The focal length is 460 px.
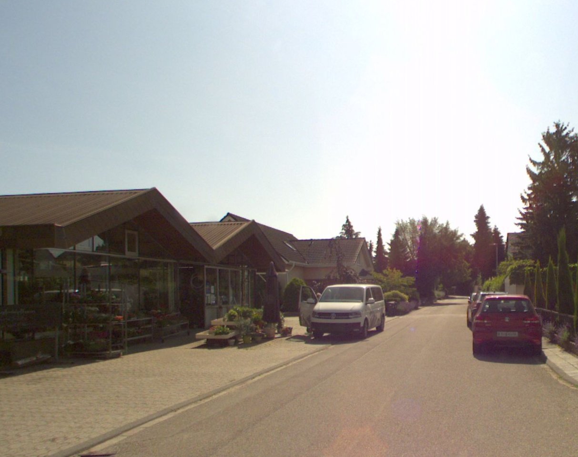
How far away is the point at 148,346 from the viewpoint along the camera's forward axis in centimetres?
1580

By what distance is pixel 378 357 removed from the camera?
35.8ft

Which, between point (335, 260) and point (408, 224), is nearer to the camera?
point (335, 260)

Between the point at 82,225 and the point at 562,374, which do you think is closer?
the point at 562,374

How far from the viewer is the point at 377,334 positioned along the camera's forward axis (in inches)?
665

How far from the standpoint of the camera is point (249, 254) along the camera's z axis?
23.4 metres

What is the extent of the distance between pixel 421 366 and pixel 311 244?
34.8 metres

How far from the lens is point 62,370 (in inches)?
447

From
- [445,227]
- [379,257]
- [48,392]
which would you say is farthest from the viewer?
[445,227]

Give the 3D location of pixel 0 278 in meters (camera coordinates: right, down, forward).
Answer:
(-6.44, 1.28, 12.96)

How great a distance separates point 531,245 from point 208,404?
47.4 meters

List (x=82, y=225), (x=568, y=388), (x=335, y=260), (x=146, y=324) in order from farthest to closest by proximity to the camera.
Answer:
(x=335, y=260)
(x=146, y=324)
(x=82, y=225)
(x=568, y=388)

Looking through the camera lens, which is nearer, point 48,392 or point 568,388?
point 568,388

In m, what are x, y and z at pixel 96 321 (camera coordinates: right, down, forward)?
(-4.60, 2.38, 13.10)

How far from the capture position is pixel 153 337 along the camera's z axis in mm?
16763

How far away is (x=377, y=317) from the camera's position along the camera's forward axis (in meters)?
17.7

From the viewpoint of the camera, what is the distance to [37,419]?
7.22 meters

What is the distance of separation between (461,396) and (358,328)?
9.36 metres

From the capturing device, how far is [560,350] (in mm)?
10131

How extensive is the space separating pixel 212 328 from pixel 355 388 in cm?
1010

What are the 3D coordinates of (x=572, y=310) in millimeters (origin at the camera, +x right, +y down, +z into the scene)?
(7759, 2133, 11137)

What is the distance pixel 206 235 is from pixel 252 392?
42.3ft

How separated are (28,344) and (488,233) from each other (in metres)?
55.7
